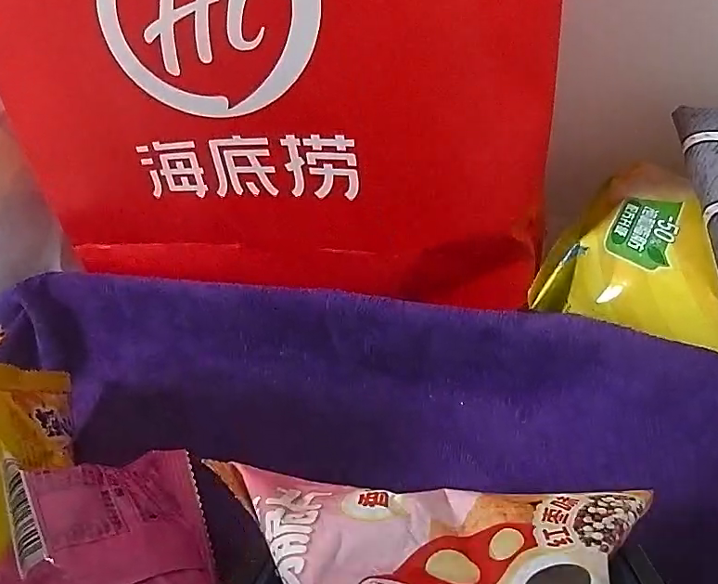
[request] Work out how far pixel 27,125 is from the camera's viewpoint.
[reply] 0.217 m.
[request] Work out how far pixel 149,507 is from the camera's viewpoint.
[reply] 0.146 m.
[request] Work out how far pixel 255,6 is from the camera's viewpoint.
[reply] 0.164 m.
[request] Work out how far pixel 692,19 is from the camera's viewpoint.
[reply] 0.227 m.
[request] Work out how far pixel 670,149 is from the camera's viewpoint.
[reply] 0.269 m.
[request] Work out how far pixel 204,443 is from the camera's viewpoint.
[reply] 0.225 m.
